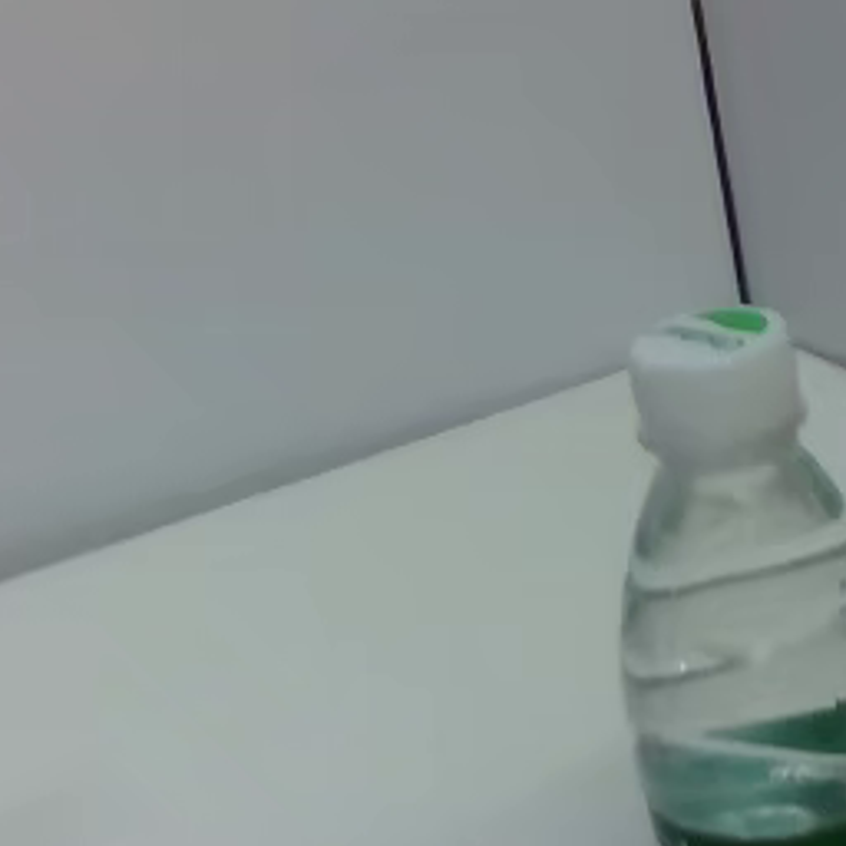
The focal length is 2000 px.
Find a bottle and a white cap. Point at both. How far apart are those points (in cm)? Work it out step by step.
Bottle: pixel (768, 655), depth ≈ 38.4 cm
White cap: pixel (715, 375), depth ≈ 36.5 cm
Difference in the image plane ≈ 5.3 cm
Depth difference = 38.4 - 36.5 = 1.9 cm
Distance = sqrt(difference in the image plane^2 + depth difference^2) = sqrt(5.3^2 + 1.9^2) = 5.6 cm
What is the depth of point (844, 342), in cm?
84.3
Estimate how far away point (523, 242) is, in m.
0.865
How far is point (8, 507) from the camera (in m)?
0.832
